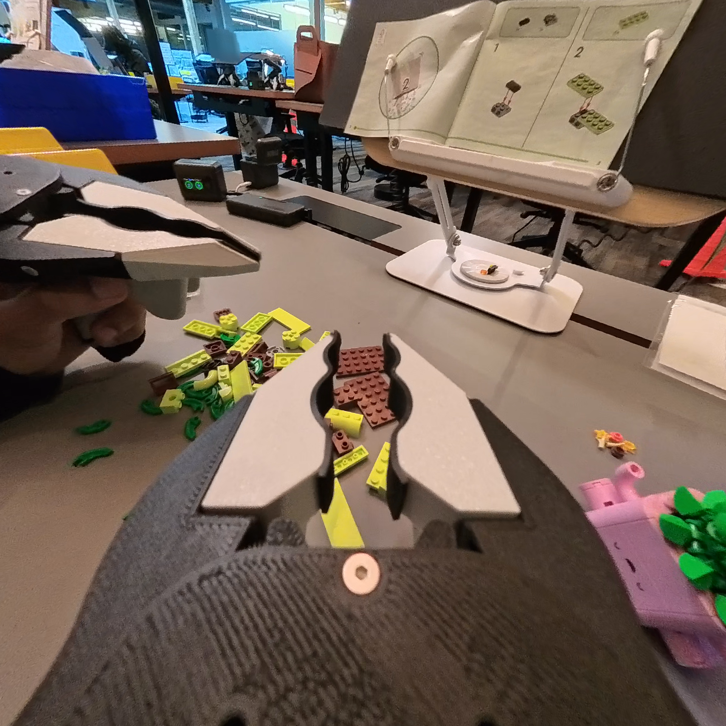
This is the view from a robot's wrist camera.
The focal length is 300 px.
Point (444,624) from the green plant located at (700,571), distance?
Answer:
13.2 cm.
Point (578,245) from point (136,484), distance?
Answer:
311.3 cm.
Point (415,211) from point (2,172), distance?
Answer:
245.1 cm.
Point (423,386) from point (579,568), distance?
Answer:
5.6 cm.
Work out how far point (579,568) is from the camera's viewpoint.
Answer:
5.4 cm.
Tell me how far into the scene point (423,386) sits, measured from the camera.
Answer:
9.8 cm.
